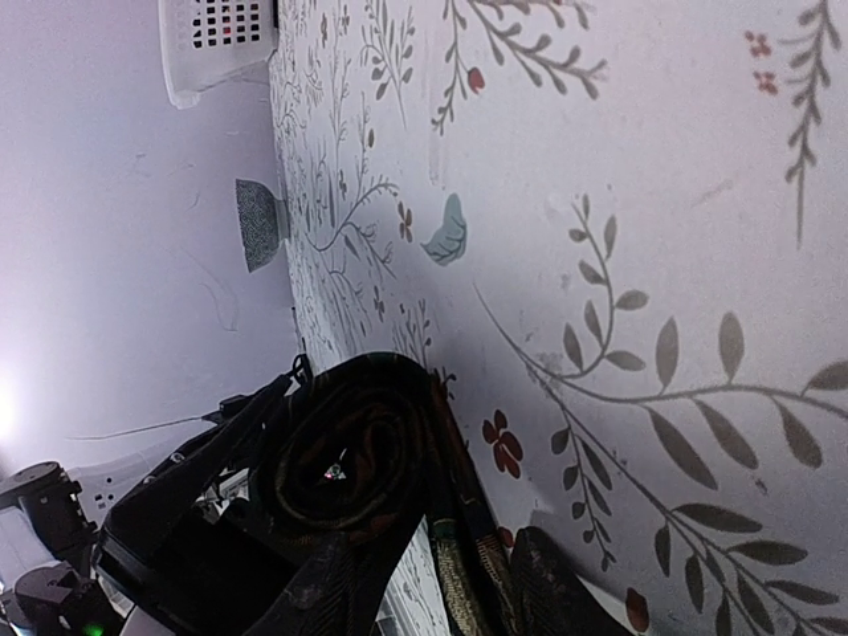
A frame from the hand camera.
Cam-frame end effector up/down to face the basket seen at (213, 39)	up
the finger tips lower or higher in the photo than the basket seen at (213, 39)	lower
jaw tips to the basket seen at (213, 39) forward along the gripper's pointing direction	33.7 cm
